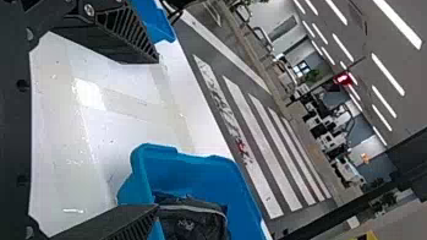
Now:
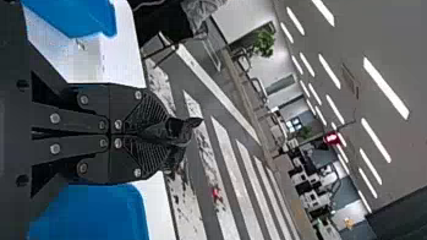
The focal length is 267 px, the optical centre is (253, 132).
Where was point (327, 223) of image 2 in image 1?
[345, 161]
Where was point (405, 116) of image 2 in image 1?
[418, 47]
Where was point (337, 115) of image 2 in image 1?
[345, 54]
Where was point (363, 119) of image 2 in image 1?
[373, 54]
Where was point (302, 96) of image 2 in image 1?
[307, 37]
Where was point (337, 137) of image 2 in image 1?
[347, 77]
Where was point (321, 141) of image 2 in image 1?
[331, 83]
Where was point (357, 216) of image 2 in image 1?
[373, 150]
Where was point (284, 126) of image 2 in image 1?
[292, 72]
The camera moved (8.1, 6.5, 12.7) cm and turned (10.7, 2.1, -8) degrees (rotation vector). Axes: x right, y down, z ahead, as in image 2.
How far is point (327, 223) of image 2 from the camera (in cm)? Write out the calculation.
In image 1: (345, 161)
Lens distortion: small
With the camera's turn undone = (345, 161) rotated by (-10.7, -2.1, 8) degrees = (329, 225)
Disparity in x = 329 − 327 = 2 px, too small to triangulate
Estimated depth ≈ 881.2 cm
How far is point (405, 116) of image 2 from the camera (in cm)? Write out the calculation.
In image 1: (418, 47)
Lens distortion: small
With the camera's turn undone = (418, 47) rotated by (-10.7, -2.1, 8) degrees = (406, 122)
Disparity in y = 122 − 116 = 6 px, too small to triangulate
Estimated depth ≈ 418.8 cm
